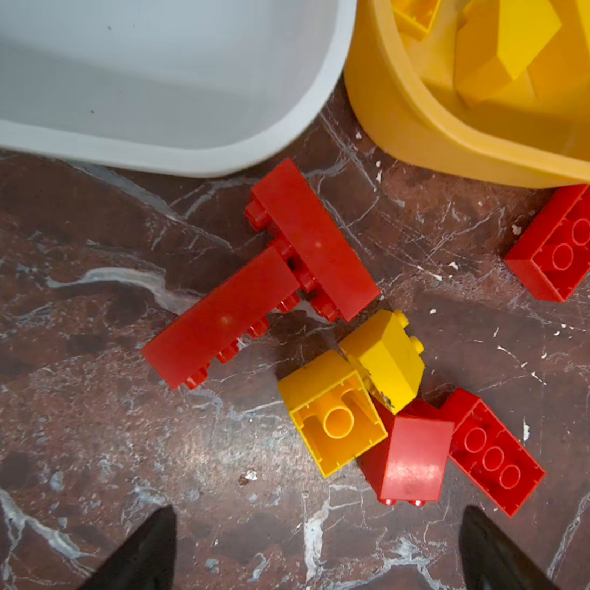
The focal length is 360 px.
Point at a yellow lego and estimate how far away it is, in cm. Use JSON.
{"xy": [335, 416], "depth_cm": 15.2}
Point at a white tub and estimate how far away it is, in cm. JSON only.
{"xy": [165, 86], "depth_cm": 15.2}
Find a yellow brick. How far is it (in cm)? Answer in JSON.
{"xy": [508, 30], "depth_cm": 15.2}
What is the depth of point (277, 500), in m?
0.191
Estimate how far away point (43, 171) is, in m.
0.148
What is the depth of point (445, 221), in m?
0.192
